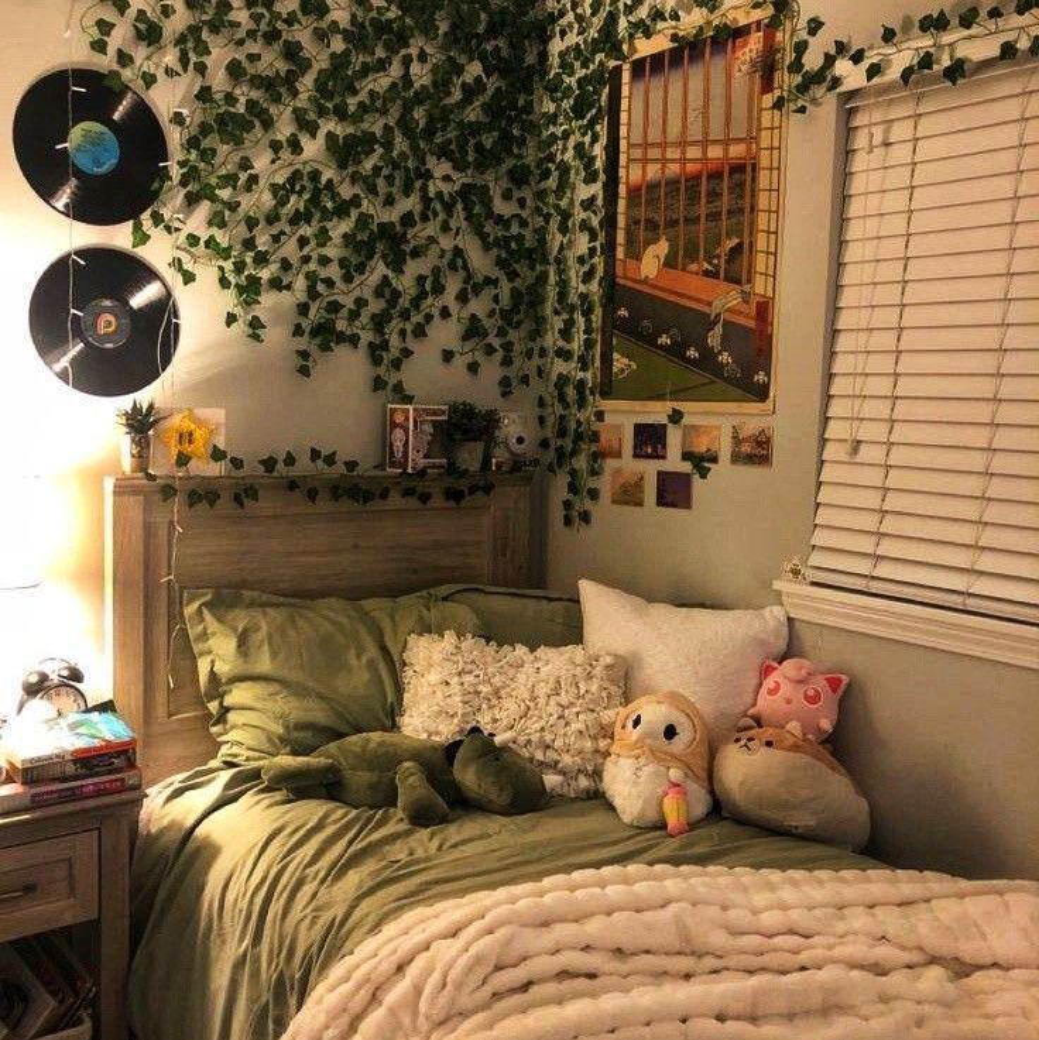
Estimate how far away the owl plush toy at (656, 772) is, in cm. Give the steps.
Opposite edges: (670, 692), (671, 835)
Actual size ≈ 29.7 cm
Size in the image = √((671 - 670)² + (835 - 692)²) = 143 px
Focal length ≈ 1120 px
Depth = focal length · actual size / size in the image = 1120 · 29.7 / 143 = 232.6 cm
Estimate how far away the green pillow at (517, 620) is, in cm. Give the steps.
Opposite edges: (436, 592), (579, 602)
Actual size ≈ 36.7 cm
Size in the image = √((579 - 436)² + (602 - 592)²) = 143 px
Depth = focal length · actual size / size in the image = 1120 · 36.7 / 143 = 287.4 cm
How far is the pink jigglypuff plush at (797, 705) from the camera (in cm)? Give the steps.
Opposite edges: (758, 687), (839, 712)
Actual size ≈ 18.6 cm
Size in the image = √((839 - 758)² + (712 - 687)²) = 85 px
Depth = focal length · actual size / size in the image = 1120 · 18.6 / 85 = 245.1 cm
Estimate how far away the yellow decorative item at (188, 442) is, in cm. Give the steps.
Opposite edges: (188, 409), (188, 467)
Actual size ≈ 13.7 cm
Size in the image = 467 - 409 = 58 px
Depth = focal length · actual size / size in the image = 1120 · 13.7 / 58 = 264.6 cm
